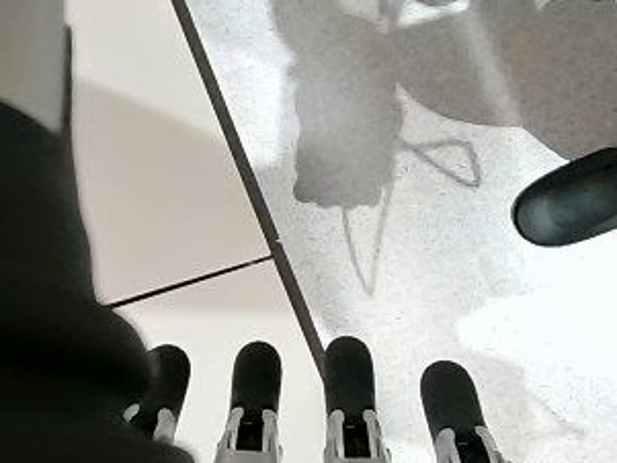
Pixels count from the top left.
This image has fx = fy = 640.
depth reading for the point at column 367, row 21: 64.1 centimetres.
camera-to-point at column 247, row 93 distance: 66.5 centimetres.
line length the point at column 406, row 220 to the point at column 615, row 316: 20.4 centimetres.
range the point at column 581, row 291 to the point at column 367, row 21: 32.6 centimetres.
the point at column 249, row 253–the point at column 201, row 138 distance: 10.9 centimetres.
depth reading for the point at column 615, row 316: 60.6 centimetres.
